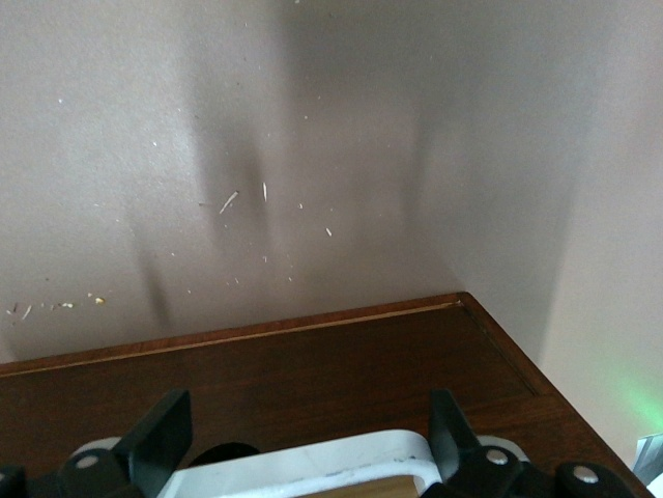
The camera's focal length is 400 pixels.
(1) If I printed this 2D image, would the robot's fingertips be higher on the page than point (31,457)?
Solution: Yes.
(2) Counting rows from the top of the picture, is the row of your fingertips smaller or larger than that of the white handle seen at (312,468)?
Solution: The row number is smaller for the fingertips.
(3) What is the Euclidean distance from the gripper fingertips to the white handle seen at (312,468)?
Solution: I estimate 0.032 m.
